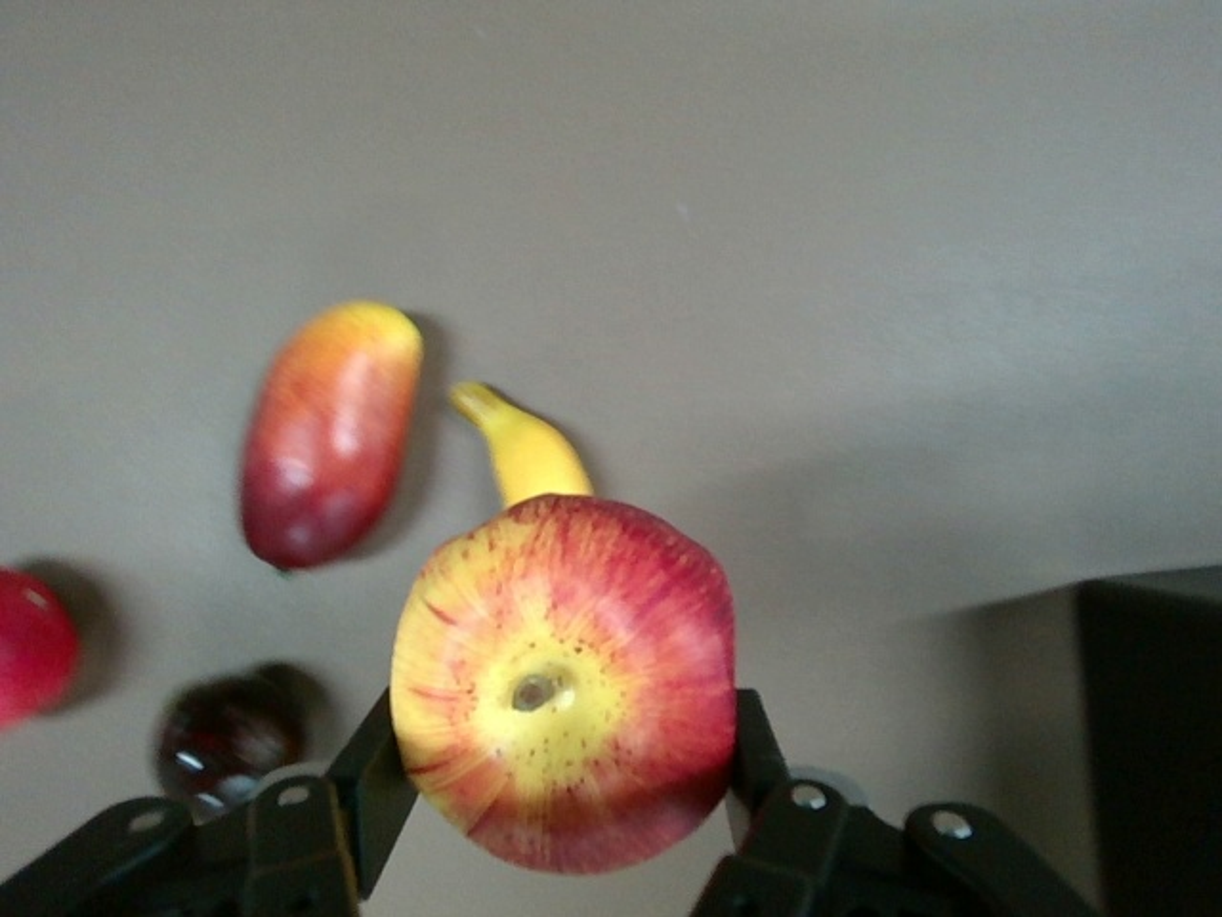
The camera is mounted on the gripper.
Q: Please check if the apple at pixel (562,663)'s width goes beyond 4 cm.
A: yes
